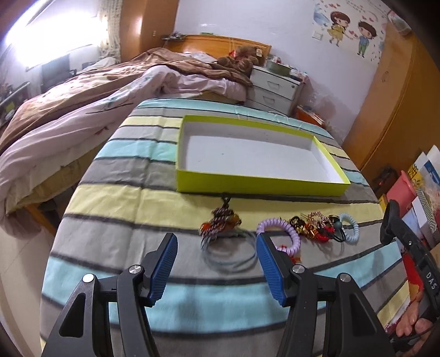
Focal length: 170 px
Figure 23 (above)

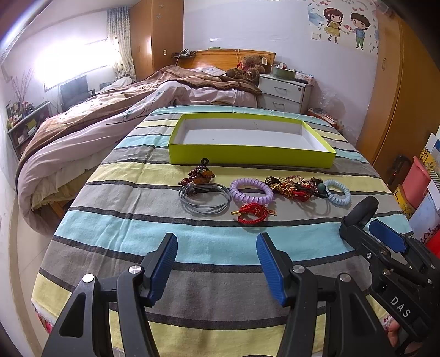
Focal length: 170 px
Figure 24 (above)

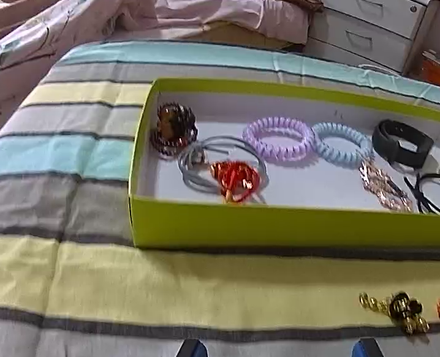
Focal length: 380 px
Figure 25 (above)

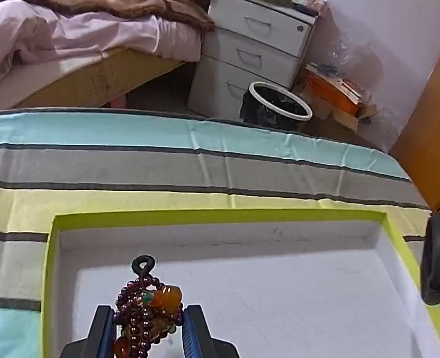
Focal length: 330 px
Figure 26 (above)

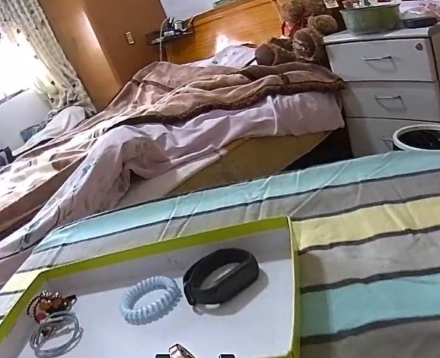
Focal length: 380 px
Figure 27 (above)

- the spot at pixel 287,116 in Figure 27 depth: 1.187 m
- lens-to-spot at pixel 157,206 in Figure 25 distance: 0.181 m
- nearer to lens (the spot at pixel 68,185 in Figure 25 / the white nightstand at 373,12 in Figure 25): The spot at pixel 68,185 in Figure 25
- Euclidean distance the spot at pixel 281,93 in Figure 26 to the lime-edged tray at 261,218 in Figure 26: 1.076 m
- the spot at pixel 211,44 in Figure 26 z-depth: 1.242 m
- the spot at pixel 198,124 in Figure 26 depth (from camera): 0.342 m
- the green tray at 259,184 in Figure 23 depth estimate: 0.197 m
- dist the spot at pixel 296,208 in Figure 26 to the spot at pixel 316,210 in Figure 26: 0.021 m
